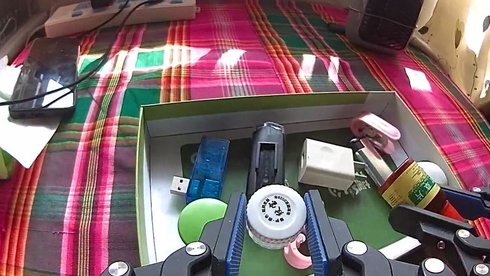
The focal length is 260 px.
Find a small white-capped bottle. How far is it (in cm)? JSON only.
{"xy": [275, 213], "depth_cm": 10.9}
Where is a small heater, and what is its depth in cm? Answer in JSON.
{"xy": [387, 11], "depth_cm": 34.4}
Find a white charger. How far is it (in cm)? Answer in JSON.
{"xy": [326, 168], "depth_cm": 18.7}
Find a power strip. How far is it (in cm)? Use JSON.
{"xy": [121, 11], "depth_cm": 30.8}
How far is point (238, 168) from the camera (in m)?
0.197
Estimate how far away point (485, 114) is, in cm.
50.9
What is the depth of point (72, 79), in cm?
21.4
